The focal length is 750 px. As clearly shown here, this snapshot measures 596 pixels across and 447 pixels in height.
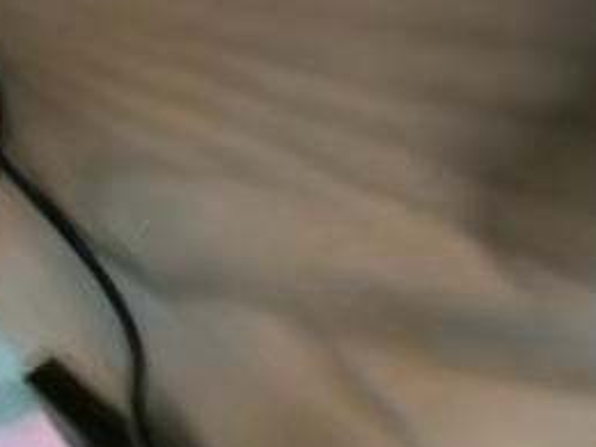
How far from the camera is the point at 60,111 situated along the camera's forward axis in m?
0.22

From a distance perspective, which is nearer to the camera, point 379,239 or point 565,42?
point 565,42

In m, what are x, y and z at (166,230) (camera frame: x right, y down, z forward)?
(-0.033, 0.002, 0.203)

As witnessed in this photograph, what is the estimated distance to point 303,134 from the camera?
4.91 inches

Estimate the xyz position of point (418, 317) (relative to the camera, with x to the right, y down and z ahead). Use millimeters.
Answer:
(21, 16, 125)

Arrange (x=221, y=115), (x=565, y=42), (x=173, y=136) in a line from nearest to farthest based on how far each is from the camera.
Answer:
(x=565, y=42) → (x=221, y=115) → (x=173, y=136)

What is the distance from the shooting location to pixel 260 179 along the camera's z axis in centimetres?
14.5

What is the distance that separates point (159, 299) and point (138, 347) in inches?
2.50

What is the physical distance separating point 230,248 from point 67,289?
7.63 inches

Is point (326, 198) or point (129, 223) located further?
point (129, 223)

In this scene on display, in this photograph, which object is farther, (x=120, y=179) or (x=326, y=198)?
(x=120, y=179)

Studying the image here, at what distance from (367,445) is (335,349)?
0.03m

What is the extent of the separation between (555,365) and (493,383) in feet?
0.06

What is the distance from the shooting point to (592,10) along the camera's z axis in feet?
0.23

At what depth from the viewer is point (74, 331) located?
0.39 meters

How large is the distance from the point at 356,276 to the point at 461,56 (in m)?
0.06

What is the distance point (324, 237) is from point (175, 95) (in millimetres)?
44

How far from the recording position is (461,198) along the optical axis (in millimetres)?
100

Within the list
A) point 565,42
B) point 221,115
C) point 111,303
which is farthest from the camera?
point 111,303

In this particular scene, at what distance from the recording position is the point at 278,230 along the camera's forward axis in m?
0.15

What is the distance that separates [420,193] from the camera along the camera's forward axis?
0.11 meters

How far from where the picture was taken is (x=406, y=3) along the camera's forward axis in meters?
0.09

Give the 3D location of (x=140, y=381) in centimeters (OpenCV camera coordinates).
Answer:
(-6.5, 6.8, 33.0)
